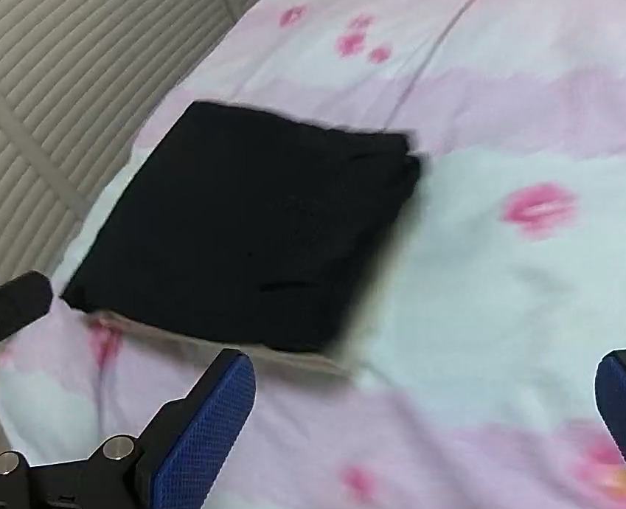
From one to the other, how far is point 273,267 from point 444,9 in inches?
19.19

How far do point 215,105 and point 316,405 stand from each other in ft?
1.170

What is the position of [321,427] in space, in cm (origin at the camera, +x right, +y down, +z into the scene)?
(0.2, 14.4, 36.4)

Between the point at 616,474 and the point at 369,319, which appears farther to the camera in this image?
the point at 369,319

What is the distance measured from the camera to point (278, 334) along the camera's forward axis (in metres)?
0.318

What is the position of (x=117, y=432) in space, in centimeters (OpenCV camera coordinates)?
(-21.1, 18.1, 41.7)

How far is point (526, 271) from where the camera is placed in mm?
339

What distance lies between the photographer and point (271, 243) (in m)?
0.353

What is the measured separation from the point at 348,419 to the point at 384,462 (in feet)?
0.158

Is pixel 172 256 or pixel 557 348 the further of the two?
pixel 172 256

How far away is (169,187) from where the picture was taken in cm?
45.2

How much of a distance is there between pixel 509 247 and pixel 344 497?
248 mm

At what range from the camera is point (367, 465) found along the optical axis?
1.084 feet

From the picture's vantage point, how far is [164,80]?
50.46 inches

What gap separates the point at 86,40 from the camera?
1.021 m

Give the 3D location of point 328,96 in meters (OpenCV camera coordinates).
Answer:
(0.015, -0.205, 0.571)

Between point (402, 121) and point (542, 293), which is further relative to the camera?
point (402, 121)

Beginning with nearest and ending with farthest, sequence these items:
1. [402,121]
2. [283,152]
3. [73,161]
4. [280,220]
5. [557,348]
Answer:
[557,348]
[280,220]
[283,152]
[402,121]
[73,161]

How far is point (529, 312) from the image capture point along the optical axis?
324mm

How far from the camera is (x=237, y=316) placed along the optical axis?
13.21 inches

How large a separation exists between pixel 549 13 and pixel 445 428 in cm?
52.3

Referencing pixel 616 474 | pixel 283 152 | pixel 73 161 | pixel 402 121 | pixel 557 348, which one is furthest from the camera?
pixel 73 161

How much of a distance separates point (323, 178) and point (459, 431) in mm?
235
